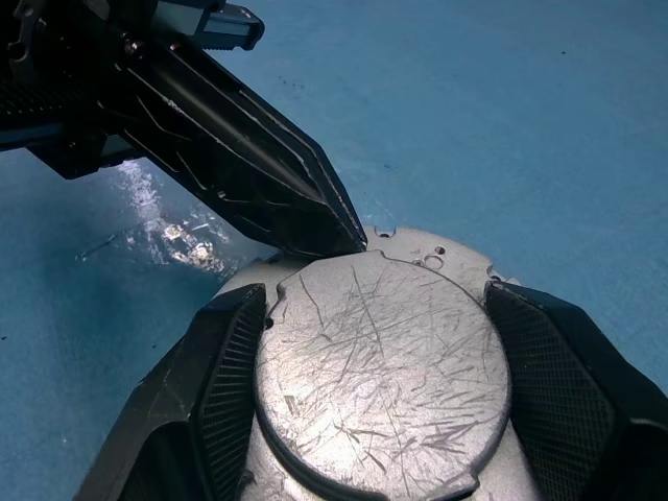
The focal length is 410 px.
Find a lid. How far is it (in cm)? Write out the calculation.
Location: (380, 365)
Edges: (256, 369), (509, 382)
Size in the image = sqrt((509 - 256)^2 + (382 - 369)^2) = 253 px
Actual size ≈ 5.1 cm
Distance = focal length * actual size / size in the image = 410 * 5.1 / 253 = 8.3 cm
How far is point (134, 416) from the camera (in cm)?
6.0
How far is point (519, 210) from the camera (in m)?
0.17
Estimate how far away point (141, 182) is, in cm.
17.3
